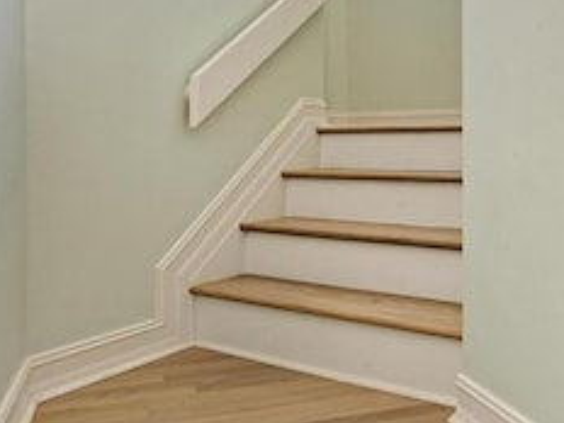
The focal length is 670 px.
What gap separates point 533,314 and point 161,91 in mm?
1255

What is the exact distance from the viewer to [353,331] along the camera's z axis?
1.75 meters

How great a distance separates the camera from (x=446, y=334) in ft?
5.11

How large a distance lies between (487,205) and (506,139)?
159mm

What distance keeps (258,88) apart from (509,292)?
132cm

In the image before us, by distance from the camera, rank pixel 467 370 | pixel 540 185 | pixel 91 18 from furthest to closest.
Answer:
pixel 91 18, pixel 467 370, pixel 540 185

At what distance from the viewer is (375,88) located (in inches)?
118

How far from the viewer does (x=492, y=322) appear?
4.50 ft

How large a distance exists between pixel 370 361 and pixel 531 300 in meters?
0.59

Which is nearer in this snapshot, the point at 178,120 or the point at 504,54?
the point at 504,54

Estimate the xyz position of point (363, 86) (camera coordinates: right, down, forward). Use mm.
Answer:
(383, -582, 3030)

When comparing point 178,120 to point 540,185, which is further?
point 178,120

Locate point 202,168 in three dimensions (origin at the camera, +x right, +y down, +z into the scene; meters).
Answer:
(-0.24, -0.14, 2.16)

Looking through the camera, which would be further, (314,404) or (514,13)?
(314,404)

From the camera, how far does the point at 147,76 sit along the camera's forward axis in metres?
1.95

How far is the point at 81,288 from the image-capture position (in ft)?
6.01

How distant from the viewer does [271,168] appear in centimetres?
237

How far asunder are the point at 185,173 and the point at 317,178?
0.46m

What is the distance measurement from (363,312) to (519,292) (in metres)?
0.54

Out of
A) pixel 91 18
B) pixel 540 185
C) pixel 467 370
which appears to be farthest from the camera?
pixel 91 18

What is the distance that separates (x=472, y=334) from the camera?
146 cm

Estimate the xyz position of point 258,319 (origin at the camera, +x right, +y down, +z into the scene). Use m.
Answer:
(-0.06, 0.30, 1.95)

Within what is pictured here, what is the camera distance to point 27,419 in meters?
1.60
